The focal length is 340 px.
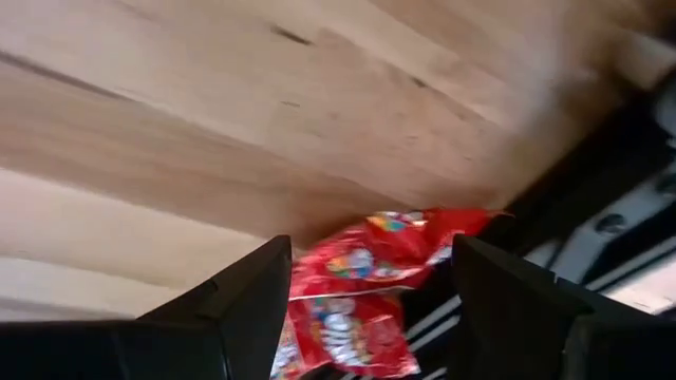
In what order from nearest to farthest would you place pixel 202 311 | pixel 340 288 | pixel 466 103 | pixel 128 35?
pixel 202 311 < pixel 128 35 < pixel 466 103 < pixel 340 288

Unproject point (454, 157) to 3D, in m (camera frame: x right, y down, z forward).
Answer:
(0.040, -0.012, 0.123)

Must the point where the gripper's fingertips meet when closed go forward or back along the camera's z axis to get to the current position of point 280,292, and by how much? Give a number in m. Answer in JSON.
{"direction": "back", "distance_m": 0.018}

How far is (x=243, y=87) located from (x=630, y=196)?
0.126m

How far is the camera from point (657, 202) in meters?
0.111

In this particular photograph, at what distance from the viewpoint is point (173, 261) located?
0.151 metres

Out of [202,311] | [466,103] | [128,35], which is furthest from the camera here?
[466,103]

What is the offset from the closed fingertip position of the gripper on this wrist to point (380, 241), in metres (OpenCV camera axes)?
(0.003, 0.001, 0.022)

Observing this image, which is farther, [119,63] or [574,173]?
[574,173]

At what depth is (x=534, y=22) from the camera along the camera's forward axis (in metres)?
0.092

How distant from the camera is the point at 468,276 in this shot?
0.306 ft

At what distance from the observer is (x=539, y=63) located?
101mm

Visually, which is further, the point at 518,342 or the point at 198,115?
the point at 198,115

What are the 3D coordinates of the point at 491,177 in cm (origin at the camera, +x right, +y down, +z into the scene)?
(5.7, -0.5, 13.2)

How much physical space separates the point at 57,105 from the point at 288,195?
0.074m

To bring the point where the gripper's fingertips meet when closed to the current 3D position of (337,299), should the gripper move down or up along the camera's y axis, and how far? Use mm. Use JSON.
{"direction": "down", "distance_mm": 30}

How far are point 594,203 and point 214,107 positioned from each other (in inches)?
5.04

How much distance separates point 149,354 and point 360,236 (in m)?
0.097

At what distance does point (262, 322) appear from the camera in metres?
0.078

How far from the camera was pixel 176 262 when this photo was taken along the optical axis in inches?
5.99

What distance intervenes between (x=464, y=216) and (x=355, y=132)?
59mm

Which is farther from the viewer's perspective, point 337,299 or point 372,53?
point 337,299

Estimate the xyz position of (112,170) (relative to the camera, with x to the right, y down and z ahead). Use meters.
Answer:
(-0.078, -0.007, 0.114)

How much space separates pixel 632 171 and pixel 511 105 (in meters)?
0.043

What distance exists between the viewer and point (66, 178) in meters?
0.115

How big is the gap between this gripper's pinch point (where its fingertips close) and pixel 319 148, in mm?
38

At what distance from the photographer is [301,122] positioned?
108mm
